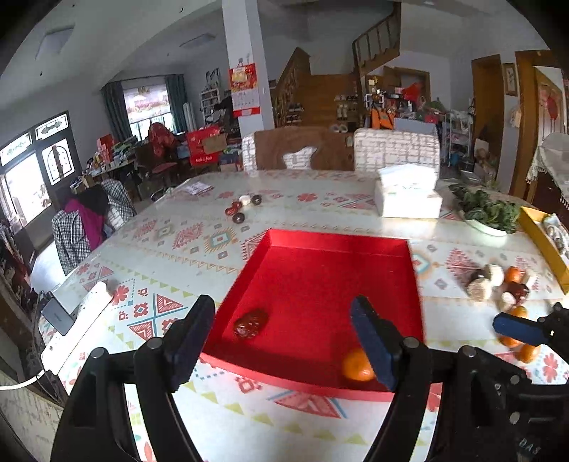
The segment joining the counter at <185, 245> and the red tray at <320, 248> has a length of 27.5 centimeters.
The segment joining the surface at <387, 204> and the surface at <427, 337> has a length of 27.6 centimeters.
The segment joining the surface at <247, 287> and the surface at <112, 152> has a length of 419.4 centimeters.
